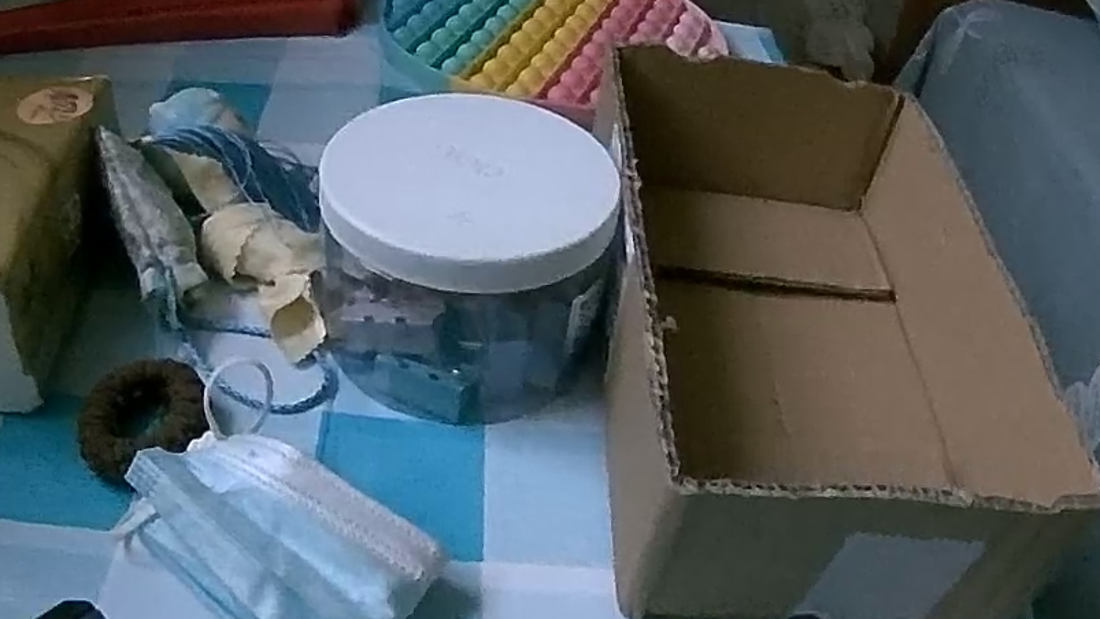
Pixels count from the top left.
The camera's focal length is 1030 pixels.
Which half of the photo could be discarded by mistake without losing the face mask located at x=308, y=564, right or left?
right

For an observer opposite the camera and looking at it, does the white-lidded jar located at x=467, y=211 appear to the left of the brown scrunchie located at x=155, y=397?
yes

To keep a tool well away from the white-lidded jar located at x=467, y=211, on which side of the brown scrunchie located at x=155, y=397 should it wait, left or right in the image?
left

